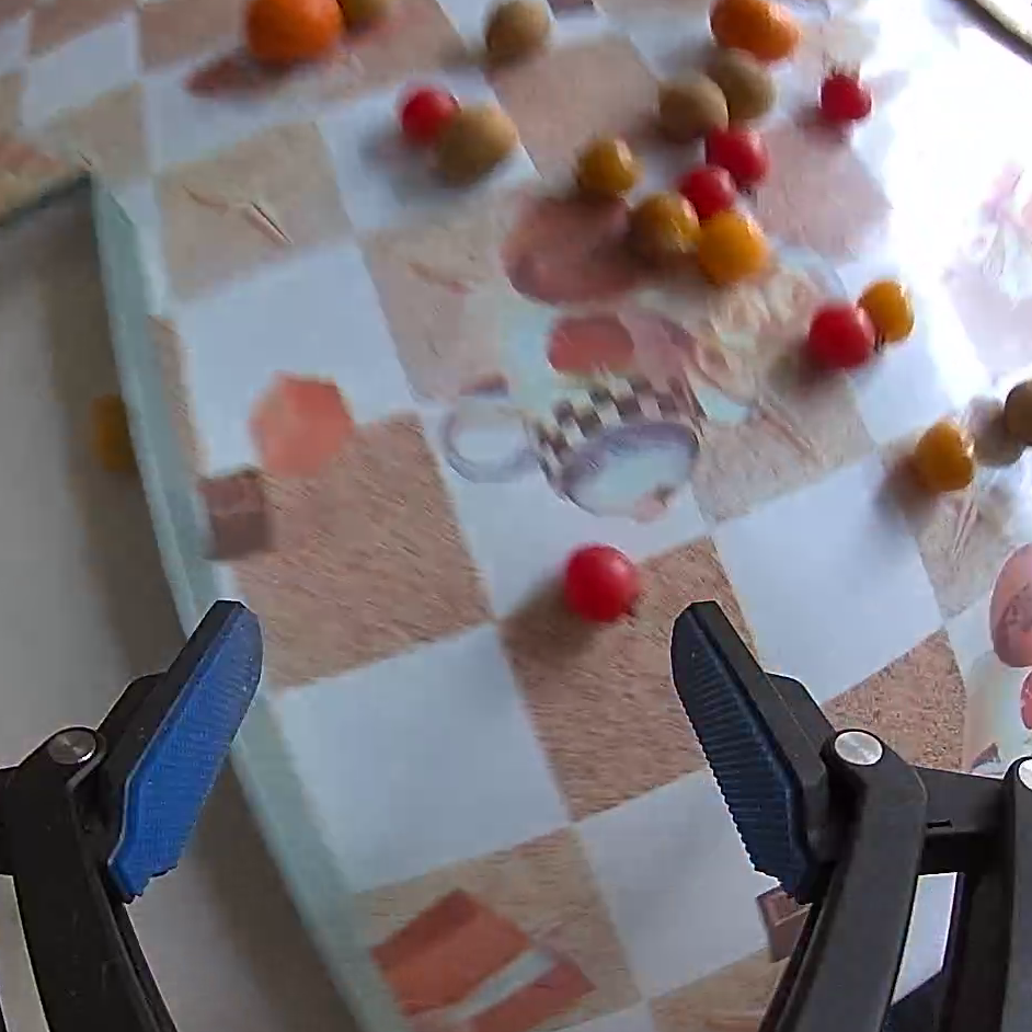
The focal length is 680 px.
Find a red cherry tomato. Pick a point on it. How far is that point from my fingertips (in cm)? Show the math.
Where the fingertips would meet: at (463, 606), depth ~ 13.1 cm
Red cherry tomato: at (602, 585), depth ~ 16.5 cm
Ahead = object depth - fingertip depth = 16.5 - 13.1 = 3.4 cm
Right of the fingertips ~ 3.5 cm
Down from the fingertips ~ 0.4 cm
Straight-line distance = sqrt(ahead**2 + right**2 + down**2) = sqrt(3.4**2 + 3.5**2 + 0.4**2) = 4.9 cm
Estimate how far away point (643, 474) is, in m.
0.188
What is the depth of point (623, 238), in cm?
21.0
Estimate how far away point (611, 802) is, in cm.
16.0
